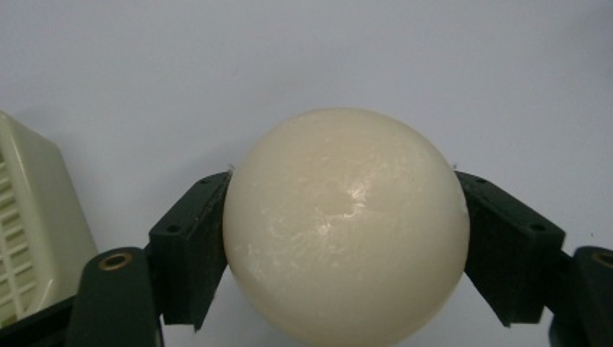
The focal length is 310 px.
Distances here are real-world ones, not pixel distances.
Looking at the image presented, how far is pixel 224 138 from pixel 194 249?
0.403 ft

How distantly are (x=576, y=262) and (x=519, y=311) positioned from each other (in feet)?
0.054

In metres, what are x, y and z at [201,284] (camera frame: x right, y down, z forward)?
(-0.024, 0.026, 0.073)

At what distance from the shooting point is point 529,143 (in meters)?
0.182

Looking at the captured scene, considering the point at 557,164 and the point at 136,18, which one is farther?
the point at 136,18

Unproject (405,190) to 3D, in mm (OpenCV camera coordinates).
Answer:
(23, 4, 73)

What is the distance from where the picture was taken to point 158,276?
0.220 ft

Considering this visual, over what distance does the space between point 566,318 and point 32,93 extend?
0.275 meters

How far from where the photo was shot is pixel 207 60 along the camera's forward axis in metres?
0.209

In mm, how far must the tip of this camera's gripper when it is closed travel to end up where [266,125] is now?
89

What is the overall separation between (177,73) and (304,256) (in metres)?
0.181

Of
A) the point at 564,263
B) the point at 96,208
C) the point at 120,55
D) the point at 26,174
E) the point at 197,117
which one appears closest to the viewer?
the point at 564,263

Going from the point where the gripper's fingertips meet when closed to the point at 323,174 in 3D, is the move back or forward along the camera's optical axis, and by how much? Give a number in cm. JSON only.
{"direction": "back", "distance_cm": 3.9}

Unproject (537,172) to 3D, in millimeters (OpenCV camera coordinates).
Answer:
(128, -1, 173)

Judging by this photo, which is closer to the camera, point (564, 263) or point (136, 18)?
point (564, 263)

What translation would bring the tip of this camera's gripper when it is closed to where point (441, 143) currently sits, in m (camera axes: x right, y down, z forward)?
(0.069, -0.025, 0.068)

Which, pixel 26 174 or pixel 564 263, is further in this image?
pixel 26 174

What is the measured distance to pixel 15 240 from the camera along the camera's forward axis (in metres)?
0.143

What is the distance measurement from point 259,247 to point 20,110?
211 millimetres

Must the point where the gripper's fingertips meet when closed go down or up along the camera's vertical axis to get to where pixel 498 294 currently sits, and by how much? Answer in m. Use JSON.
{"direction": "down", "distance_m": 0.021}

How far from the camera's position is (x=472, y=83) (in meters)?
0.201

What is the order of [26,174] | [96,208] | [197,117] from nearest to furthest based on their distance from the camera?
[26,174] < [96,208] < [197,117]

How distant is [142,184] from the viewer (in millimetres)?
170

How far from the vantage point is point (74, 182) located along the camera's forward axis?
0.561 ft

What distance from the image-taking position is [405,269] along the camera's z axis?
0.223ft

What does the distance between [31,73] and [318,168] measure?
0.234 metres

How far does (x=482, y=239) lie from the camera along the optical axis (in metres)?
0.079
